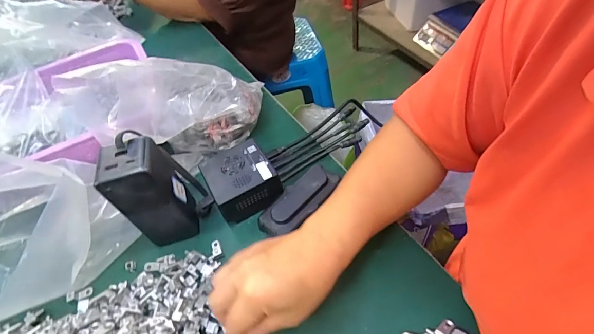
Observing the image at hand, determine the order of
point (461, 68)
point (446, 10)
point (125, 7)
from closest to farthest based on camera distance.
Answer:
1. point (461, 68)
2. point (125, 7)
3. point (446, 10)

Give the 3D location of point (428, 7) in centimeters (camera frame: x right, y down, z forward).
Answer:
(47.7, -57.8, 122.2)

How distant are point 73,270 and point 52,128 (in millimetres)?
245

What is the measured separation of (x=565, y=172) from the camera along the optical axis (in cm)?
17.4

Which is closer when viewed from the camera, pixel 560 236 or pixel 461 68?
pixel 560 236

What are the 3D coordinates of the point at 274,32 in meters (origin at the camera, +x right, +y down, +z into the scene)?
(-0.057, -0.336, 0.841)

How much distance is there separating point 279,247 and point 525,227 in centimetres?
17.8

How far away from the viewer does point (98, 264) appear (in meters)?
0.360

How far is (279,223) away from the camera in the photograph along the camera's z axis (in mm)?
372

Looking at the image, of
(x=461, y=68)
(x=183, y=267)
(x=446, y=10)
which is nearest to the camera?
(x=461, y=68)

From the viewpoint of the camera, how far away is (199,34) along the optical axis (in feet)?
2.295

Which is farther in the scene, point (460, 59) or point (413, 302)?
point (413, 302)

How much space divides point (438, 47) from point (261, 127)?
38.70 inches

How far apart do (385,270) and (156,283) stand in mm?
244

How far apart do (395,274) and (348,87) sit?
48.79 inches

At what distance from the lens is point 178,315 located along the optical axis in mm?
324

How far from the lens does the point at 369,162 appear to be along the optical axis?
1.089 ft

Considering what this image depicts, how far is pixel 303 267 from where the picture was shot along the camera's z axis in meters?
0.275

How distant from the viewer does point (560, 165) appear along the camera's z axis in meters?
0.175

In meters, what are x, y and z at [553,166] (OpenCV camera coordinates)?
(0.136, 0.000, 0.179)

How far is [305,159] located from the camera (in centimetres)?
44.8

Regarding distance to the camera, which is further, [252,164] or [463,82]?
[252,164]

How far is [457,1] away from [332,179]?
3.677ft
